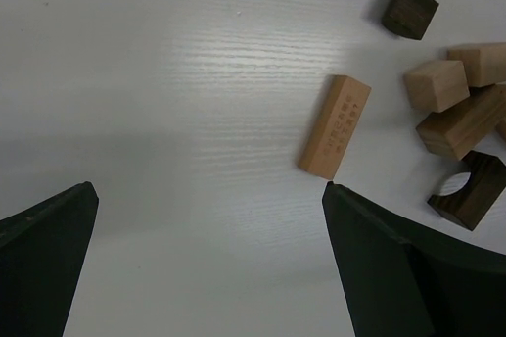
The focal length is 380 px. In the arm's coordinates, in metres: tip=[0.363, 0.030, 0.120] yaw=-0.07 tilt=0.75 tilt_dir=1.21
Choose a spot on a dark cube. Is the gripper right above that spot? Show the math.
Dark cube: pixel (410, 10)
Going straight down, the gripper lands at: (169, 146)
Error right in the picture ≈ 0.172 m
Error up in the picture ≈ 0.093 m
Picture right, in the arm's axes = (cos(yaw), sin(yaw)) = (cos(-0.07), sin(-0.07)) = (0.998, -0.070)
Picture up, in the arm's axes = (-sin(yaw), cos(yaw)) = (0.070, 0.998)
Move = error right · picture right + error up · picture up = 0.172 · (0.998, -0.070) + 0.093 · (0.070, 0.998) = (0.178, 0.081) m
Target = tip + move = (0.363, 0.030) + (0.178, 0.081) = (0.541, 0.111) m
Distance to move = √(0.178² + 0.081²) = 0.196 m
Lined up (within 0.02 m)? 0.196 ≥ 0.02, so no
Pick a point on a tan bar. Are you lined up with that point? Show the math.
Tan bar: pixel (335, 124)
Going straight down, the gripper lands at: (169, 146)
Error right in the picture ≈ 0.118 m
Error up in the picture ≈ 0.012 m
Picture right, in the arm's axes = (cos(yaw), sin(yaw)) = (cos(-0.07), sin(-0.07)) = (0.998, -0.070)
Picture up, in the arm's axes = (-sin(yaw), cos(yaw)) = (0.070, 0.998)
Move = error right · picture right + error up · picture up = 0.118 · (0.998, -0.070) + 0.012 · (0.070, 0.998) = (0.119, 0.004) m
Target = tip + move = (0.363, 0.030) + (0.119, 0.004) = (0.482, 0.034) m
Distance to move = √(0.119² + 0.004²) = 0.119 m
Lined up (within 0.02 m)? 0.119 ≥ 0.02, so no
